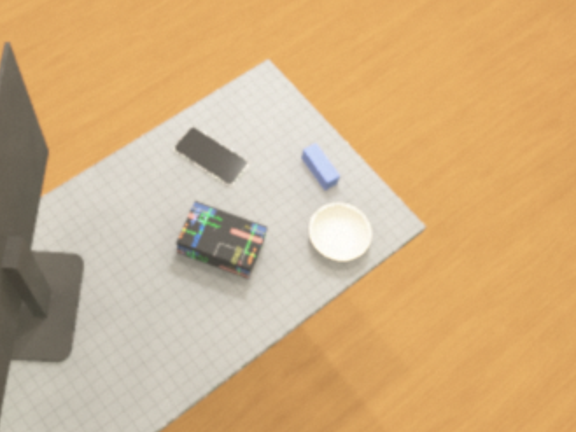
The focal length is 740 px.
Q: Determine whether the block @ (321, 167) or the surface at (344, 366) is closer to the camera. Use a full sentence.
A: Of the two, the block @ (321, 167) and the surface at (344, 366), the one nearest the camera is the block @ (321, 167).
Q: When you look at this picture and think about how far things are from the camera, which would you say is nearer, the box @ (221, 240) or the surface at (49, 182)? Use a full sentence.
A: Between the box @ (221, 240) and the surface at (49, 182), the one that comes first in depth is the box @ (221, 240).
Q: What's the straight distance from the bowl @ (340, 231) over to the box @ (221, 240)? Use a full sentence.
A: The distance of the bowl @ (340, 231) from the box @ (221, 240) is about 0.26 meters.
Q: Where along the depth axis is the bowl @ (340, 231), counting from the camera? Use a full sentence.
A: The camera sees the bowl @ (340, 231) at a depth of 1.56 meters.
